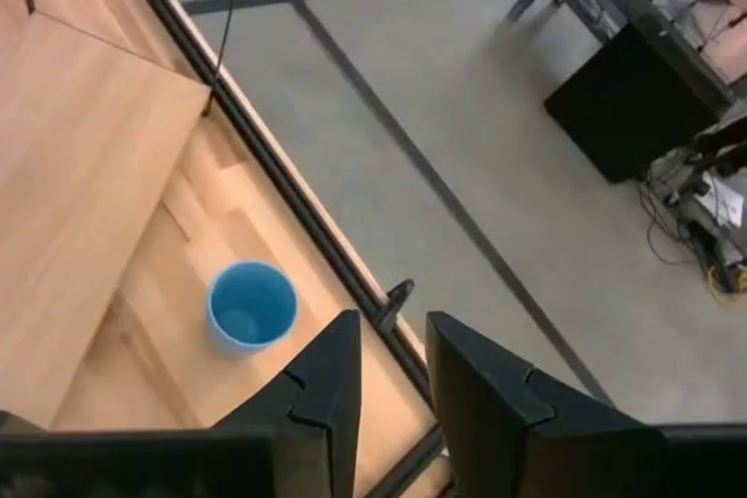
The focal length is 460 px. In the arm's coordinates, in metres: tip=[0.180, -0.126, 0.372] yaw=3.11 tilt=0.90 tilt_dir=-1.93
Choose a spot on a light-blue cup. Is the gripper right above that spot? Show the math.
Light-blue cup: at (252, 300)
Spot straight below the gripper: (222, 443)
Gap right in the image ≈ 0.013 m
Gap up in the image ≈ 0.138 m
Image right, in the arm's axes = (cos(yaw), sin(yaw)) = (cos(3.11), sin(3.11)) = (-1.000, 0.032)
Image up, in the arm's axes = (-sin(yaw), cos(yaw)) = (-0.032, -1.000)
Move = gap right * image right + gap up * image up = 0.013 * (-1.000, 0.032) + 0.138 * (-0.032, -1.000) = (-0.017, -0.138) m
Target = tip + move = (0.180, -0.126) + (-0.017, -0.138) = (0.163, -0.264) m
Distance to move = sqrt((-0.017)^2 + (-0.138)^2) = 0.139 m
Lined up (within 0.02 m)? 0.139 >= 0.02, so no
